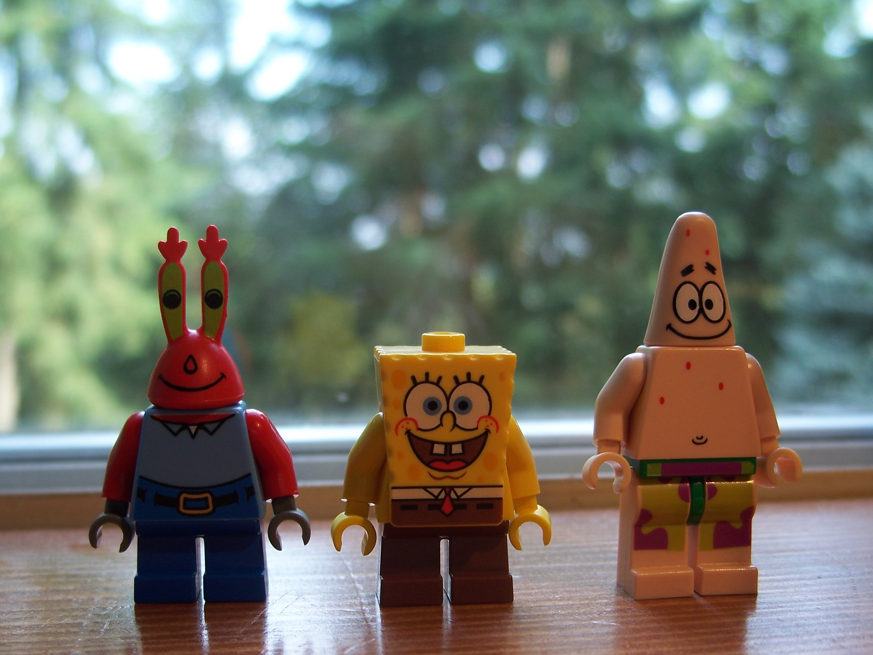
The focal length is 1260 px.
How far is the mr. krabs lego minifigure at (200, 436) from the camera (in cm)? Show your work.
Edge pixels: (209, 225), (209, 602)
True size ≈ 4.5 cm
Size in the image = 602 − 225 = 377 px
Distance from the camera = focal length × true size ÷ size in the image = 1260 × 4.5 ÷ 377 = 15.0 cm
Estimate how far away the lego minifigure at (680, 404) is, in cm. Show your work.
Edge pixels: (697, 212), (637, 598)
True size ≈ 4.7 cm
Size in the image = √((697 − 637)² + (598 − 212)²) = 391 px
Distance from the camera = focal length × true size ÷ size in the image = 1260 × 4.7 ÷ 391 = 15.1 cm
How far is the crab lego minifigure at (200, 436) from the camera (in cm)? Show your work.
Edge pixels: (210, 225), (219, 601)
True size ≈ 4.5 cm
Size in the image = √((219 − 210)² + (601 − 225)²) = 376 px
Distance from the camera = focal length × true size ÷ size in the image = 1260 × 4.5 ÷ 376 = 15.1 cm
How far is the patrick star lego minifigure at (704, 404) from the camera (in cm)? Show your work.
Edge pixels: (702, 213), (633, 596)
True size ≈ 4.7 cm
Size in the image = √((702 − 633)² + (596 − 213)²) = 389 px
Distance from the camera = focal length × true size ÷ size in the image = 1260 × 4.7 ÷ 389 = 15.2 cm
